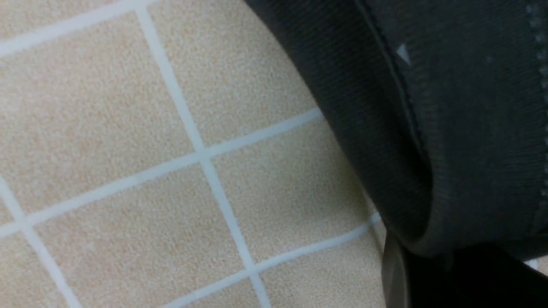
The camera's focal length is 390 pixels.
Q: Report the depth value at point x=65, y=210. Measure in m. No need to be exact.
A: Looks like 0.10 m.
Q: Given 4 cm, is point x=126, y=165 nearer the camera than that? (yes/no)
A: no
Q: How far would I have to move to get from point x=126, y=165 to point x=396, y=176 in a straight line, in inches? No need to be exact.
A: Somewhere around 3 in.
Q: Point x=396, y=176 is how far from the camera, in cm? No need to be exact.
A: I'd say 10 cm.
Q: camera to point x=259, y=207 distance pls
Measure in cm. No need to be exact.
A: The camera is 11 cm from point x=259, y=207.
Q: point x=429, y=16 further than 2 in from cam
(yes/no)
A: yes
